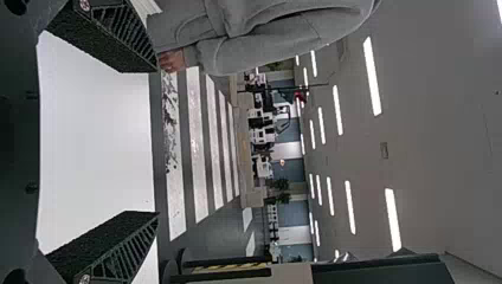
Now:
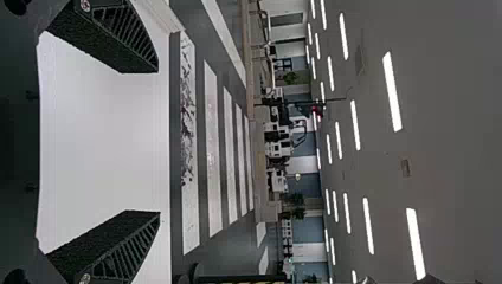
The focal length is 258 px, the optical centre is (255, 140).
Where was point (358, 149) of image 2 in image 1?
[340, 134]
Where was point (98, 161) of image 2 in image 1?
[80, 141]
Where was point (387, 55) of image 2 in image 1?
[368, 40]
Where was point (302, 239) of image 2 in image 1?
[288, 223]
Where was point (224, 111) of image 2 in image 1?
[207, 98]
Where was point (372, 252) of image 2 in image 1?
[354, 232]
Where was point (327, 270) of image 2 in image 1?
[312, 251]
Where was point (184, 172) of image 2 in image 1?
[168, 159]
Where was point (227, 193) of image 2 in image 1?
[213, 180]
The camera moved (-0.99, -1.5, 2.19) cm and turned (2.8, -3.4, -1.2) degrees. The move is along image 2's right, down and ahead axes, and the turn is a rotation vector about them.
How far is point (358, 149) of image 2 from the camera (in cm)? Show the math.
Match in image 1: (340, 134)
Lens distortion: small
With the camera's turn undone = (340, 134) rotated by (-2.8, 3.4, 1.2) degrees = (357, 149)
Disparity in x = 357 - 358 = -1 px, too small to triangulate
Depth by eye ≈ 636.0 cm
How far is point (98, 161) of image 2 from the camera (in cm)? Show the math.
Match in image 1: (80, 141)
Lens distortion: small
With the camera's turn undone = (80, 141) rotated by (-2.8, 3.4, 1.2) degrees = (101, 150)
Disparity in y = 150 - 161 = -11 px
Pixels from centre = 150 - 140 = 10 px
Depth = (focal length · move down - pixels from centre · move ahead) / disparity = (258 · (-1.5) - 10 · 2.19) / (-11) = (-387 - 21.9) / (-11) = -408.9 / (-11) = 37.2 cm
